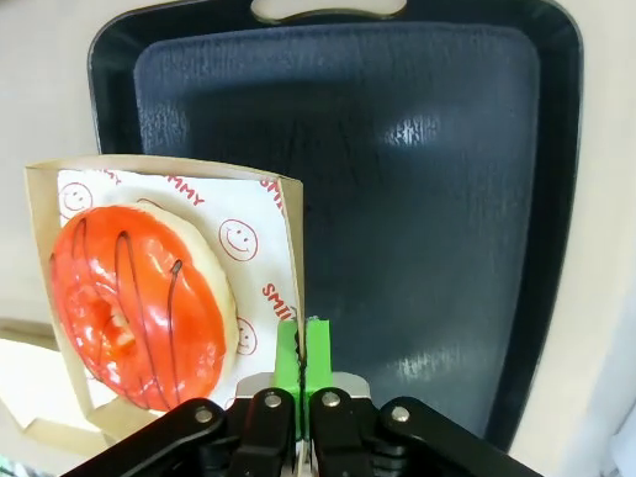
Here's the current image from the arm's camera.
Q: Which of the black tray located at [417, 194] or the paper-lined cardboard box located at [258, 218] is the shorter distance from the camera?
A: paper-lined cardboard box
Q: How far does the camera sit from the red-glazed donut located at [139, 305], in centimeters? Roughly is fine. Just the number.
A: 14
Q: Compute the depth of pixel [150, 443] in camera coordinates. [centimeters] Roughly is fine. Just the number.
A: 9
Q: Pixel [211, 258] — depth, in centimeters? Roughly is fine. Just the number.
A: 15
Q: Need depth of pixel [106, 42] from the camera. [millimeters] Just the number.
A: 223
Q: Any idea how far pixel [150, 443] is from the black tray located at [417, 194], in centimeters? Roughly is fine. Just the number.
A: 22
